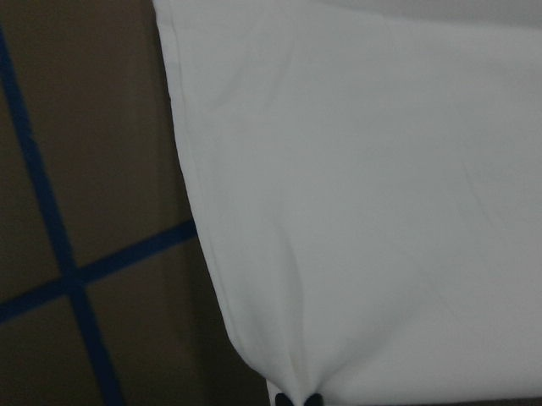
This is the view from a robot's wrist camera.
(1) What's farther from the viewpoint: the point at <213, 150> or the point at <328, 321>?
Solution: The point at <213, 150>
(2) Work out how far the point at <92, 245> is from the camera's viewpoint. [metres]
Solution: 0.198 metres
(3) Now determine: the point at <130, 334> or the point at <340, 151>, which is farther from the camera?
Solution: The point at <340, 151>
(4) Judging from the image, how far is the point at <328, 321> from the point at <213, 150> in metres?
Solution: 0.106 metres
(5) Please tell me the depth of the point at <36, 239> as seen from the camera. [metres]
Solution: 0.198 metres
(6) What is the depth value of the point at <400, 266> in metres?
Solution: 0.200 metres
